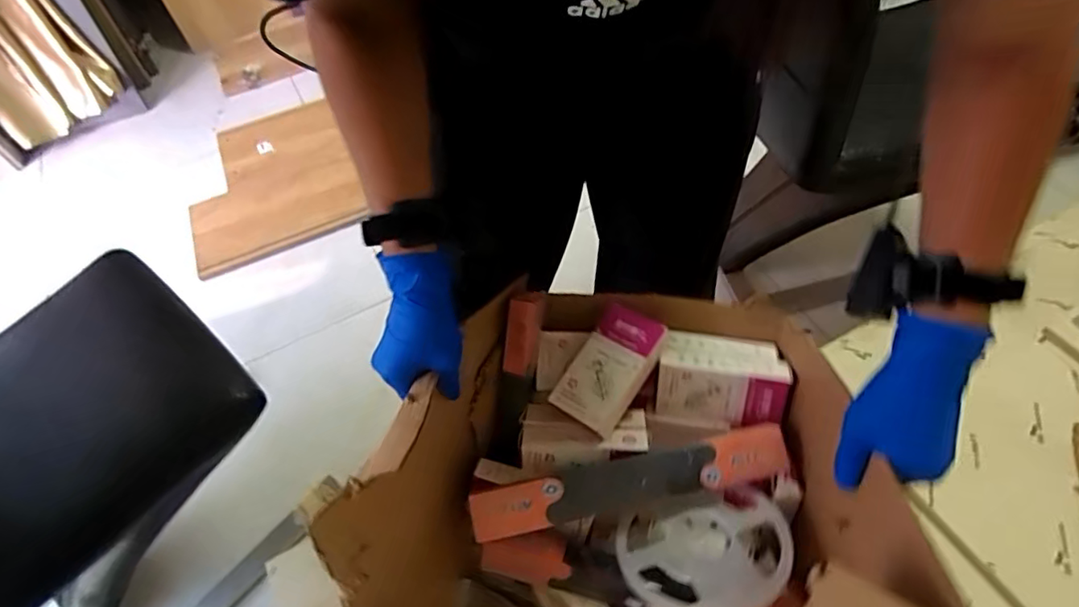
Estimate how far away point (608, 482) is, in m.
0.526
